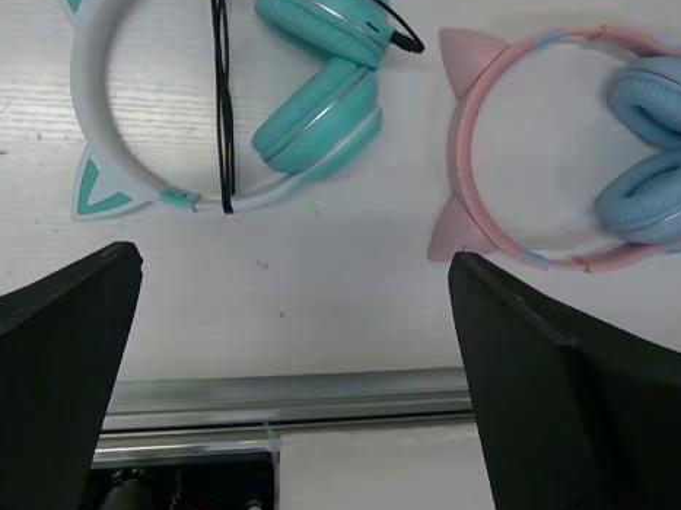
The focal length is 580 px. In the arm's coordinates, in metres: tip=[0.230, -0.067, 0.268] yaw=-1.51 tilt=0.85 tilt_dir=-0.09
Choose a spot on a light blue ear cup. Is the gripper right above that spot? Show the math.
Light blue ear cup: at (336, 101)
Where the gripper would land: (249, 206)
Offset right in the picture ≈ 0.047 m
Offset up in the picture ≈ 0.063 m
Picture right, in the arm's axes = (cos(yaw), sin(yaw)) = (cos(-1.51), sin(-1.51)) = (0.061, -0.998)
Picture up, in the arm's axes = (-sin(yaw), cos(yaw)) = (0.998, 0.061)
Move = offset right × picture right + offset up × picture up = 0.047 × (0.061, -0.998) + 0.063 × (0.998, 0.061) = (0.066, -0.043) m
Target = tip + move = (0.230, -0.067) + (0.066, -0.043) = (0.296, -0.110) m
Distance to move = √(0.066² + (-0.043)²) = 0.079 m
Lined up (within 0.02 m)? 0.079 ≥ 0.02, so no
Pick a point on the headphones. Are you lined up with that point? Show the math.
Headphones: at (680, 95)
Where the gripper would land: (249, 206)
Offset right in the picture ≈ 0.280 m
Offset up in the picture ≈ 0.075 m
Picture right, in the arm's axes = (cos(yaw), sin(yaw)) = (cos(-1.51), sin(-1.51)) = (0.061, -0.998)
Picture up, in the arm's axes = (-sin(yaw), cos(yaw)) = (0.998, 0.061)
Move = offset right × picture right + offset up × picture up = 0.280 × (0.061, -0.998) + 0.075 × (0.998, 0.061) = (0.092, -0.275) m
Target = tip + move = (0.230, -0.067) + (0.092, -0.275) = (0.322, -0.342) m
Distance to move = √(0.092² + (-0.275)²) = 0.290 m
Lined up (within 0.02 m)? 0.290 ≥ 0.02, so no
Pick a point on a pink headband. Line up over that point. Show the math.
Pink headband: at (476, 57)
Where the gripper would land: (249, 206)
Offset right in the picture ≈ 0.167 m
Offset up in the picture ≈ 0.108 m
Picture right, in the arm's axes = (cos(yaw), sin(yaw)) = (cos(-1.51), sin(-1.51)) = (0.061, -0.998)
Picture up, in the arm's axes = (-sin(yaw), cos(yaw)) = (0.998, 0.061)
Move = offset right × picture right + offset up × picture up = 0.167 × (0.061, -0.998) + 0.108 × (0.998, 0.061) = (0.118, -0.160) m
Target = tip + move = (0.230, -0.067) + (0.118, -0.160) = (0.348, -0.227) m
Distance to move = √(0.118² + (-0.160)²) = 0.199 m
Lined up already (within 0.02 m)? 0.199 ≥ 0.02, so no
